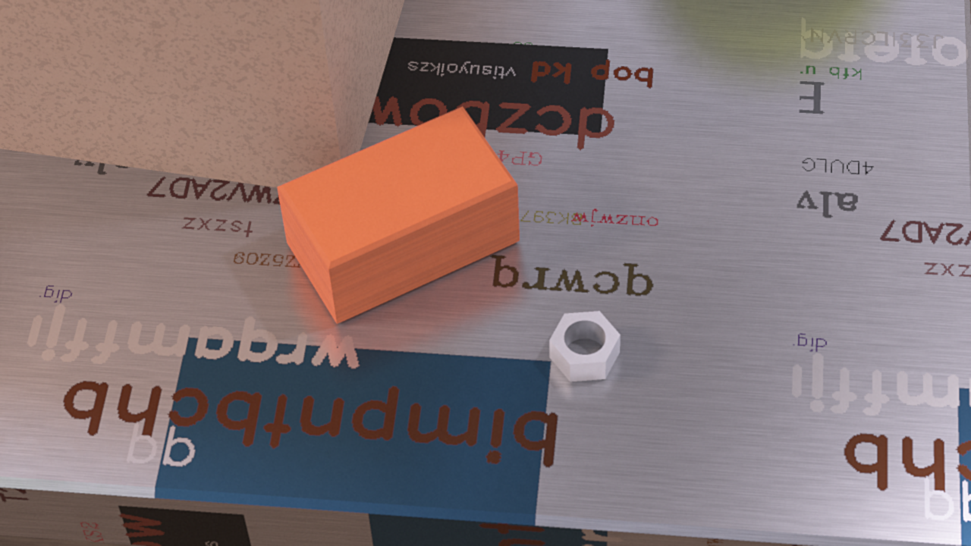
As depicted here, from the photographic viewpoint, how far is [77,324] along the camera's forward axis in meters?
0.61

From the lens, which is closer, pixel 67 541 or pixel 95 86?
pixel 95 86

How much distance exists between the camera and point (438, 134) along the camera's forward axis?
605 millimetres

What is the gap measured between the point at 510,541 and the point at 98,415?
0.368ft

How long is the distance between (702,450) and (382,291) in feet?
0.31

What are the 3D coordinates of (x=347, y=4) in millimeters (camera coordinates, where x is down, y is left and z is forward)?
(-71, 36, 596)

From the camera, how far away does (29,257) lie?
2.033 feet

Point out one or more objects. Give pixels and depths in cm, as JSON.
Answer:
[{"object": "block", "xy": [400, 214], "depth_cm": 59.0}]

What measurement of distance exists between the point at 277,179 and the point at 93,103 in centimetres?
5.4

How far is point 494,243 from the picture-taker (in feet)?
2.00

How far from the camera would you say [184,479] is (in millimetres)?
577

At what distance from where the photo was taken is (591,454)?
22.71 inches

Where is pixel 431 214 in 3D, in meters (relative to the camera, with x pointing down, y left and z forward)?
(-0.015, 0.014, 0.590)

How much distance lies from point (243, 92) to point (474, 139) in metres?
0.06

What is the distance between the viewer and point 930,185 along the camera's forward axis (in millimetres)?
624

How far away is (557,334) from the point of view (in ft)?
1.93

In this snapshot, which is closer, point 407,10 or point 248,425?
point 248,425
